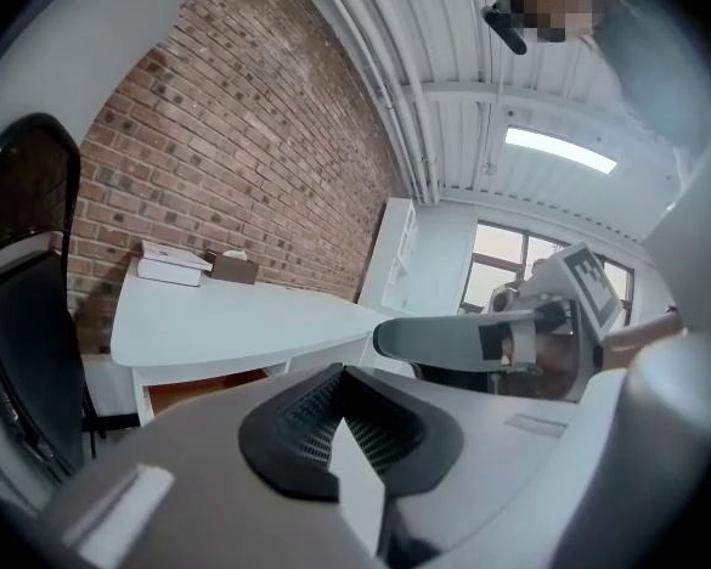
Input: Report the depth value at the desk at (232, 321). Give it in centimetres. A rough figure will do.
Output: It's about 32 centimetres away.
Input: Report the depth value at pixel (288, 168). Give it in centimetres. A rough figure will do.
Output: It's about 84 centimetres away.
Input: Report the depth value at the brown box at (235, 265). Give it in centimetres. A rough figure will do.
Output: It's about 63 centimetres away.
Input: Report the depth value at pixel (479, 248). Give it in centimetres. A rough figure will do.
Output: It's about 284 centimetres away.
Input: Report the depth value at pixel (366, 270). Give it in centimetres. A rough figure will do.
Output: It's about 210 centimetres away.
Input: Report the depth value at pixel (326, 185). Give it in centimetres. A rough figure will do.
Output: It's about 113 centimetres away.
